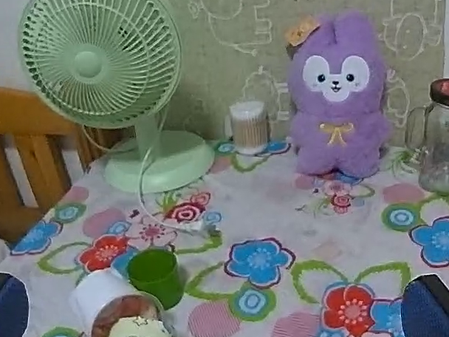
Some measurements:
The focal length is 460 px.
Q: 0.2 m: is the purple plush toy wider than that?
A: Nope.
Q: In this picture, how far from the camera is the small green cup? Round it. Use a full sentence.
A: From the lens, the small green cup is about 0.45 m away.
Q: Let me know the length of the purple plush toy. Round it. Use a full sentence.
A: End to end, the purple plush toy spans about 0.22 m.
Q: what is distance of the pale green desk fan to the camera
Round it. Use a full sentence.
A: In camera coordinates, the pale green desk fan has a depth of 0.51 m.
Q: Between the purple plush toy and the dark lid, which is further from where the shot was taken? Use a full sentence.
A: Between the purple plush toy and the dark lid, the one that lies farther from the camera is the purple plush toy.
